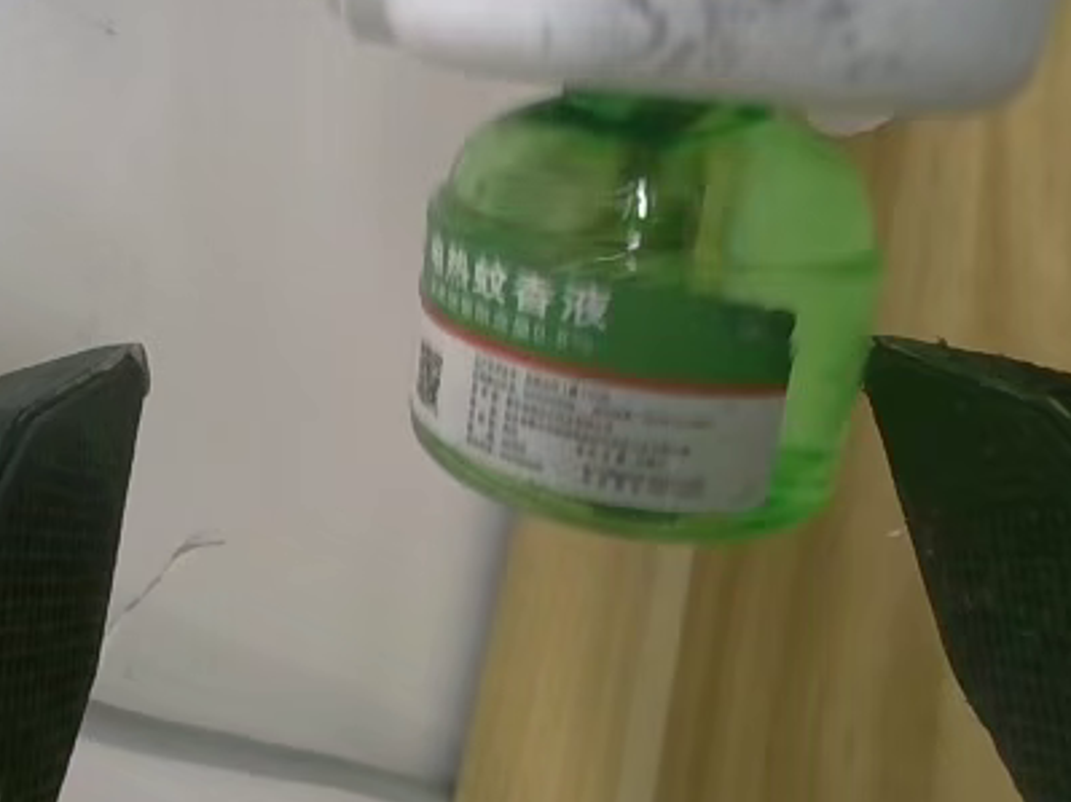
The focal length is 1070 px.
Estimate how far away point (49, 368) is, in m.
0.096
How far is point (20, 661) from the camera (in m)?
0.069
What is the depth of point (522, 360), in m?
0.088
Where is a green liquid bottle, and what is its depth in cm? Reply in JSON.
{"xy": [634, 320], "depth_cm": 8.6}
